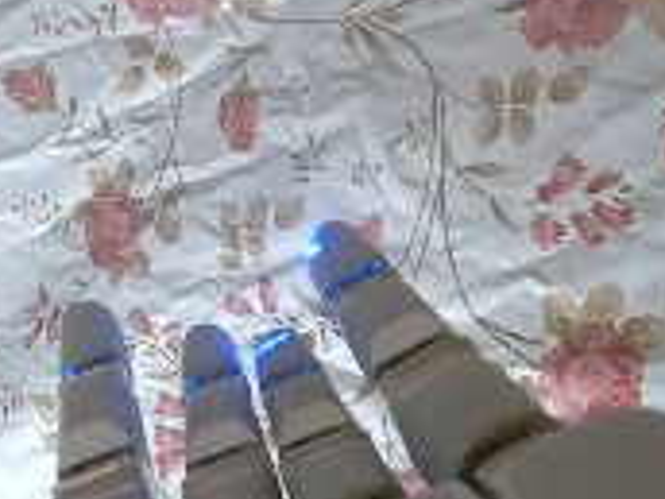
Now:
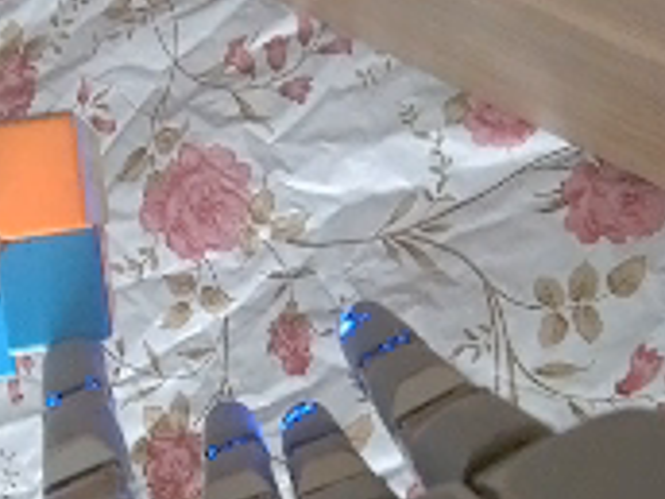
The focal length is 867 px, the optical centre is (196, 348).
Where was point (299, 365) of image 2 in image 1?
[244, 141]
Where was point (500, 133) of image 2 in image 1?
out of view
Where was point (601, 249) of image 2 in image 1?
[548, 55]
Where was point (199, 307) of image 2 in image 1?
[153, 73]
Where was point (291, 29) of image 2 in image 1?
out of view
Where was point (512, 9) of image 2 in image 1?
out of view
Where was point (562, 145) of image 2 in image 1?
out of view
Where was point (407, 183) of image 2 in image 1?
out of view
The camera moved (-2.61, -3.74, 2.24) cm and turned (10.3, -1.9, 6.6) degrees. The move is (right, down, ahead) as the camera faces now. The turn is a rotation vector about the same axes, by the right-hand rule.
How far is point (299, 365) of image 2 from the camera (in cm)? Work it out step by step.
Same point in image 1: (244, 141)
Lens distortion: small, but non-square pixels can throw off triangulation
Depth by eye ≈ 58.3 cm
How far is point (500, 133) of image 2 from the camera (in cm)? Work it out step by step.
Same point in image 1: out of view, so can't triangulate
Depth by eye ≈ 55.0 cm
